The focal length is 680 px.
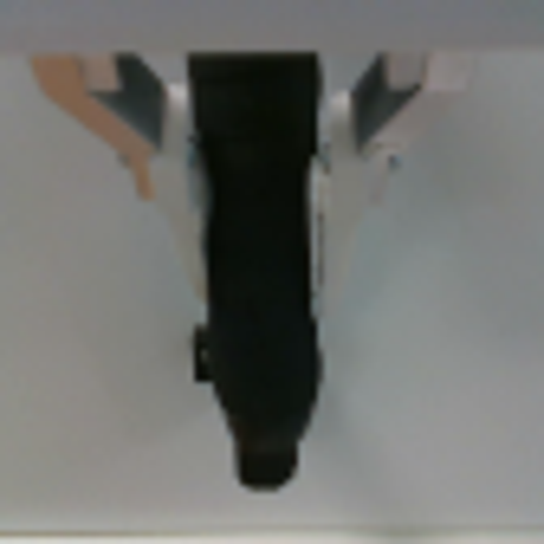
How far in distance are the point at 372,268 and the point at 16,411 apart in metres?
0.210

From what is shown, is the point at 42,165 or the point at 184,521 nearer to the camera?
the point at 42,165

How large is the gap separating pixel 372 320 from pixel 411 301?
23mm

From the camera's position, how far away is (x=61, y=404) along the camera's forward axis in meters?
0.378

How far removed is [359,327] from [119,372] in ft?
0.433

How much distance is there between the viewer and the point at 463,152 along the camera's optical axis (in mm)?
326

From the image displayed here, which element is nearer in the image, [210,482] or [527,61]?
[527,61]

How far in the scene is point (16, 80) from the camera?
31.1 centimetres

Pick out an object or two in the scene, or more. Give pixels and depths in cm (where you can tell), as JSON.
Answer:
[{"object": "door handle", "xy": [262, 275]}, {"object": "white door", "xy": [456, 359], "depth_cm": 36.9}]

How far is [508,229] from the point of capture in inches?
13.44

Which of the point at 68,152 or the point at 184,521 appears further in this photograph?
the point at 184,521

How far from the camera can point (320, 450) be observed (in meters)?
0.391

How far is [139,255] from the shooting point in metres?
0.345

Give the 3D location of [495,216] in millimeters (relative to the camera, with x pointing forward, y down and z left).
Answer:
(339, -28, -107)

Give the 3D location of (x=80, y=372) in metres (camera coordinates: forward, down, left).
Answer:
(0.370, 0.054, 0.107)

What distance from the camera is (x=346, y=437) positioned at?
388 millimetres

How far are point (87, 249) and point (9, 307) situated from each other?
0.175 ft

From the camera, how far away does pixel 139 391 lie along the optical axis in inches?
14.81
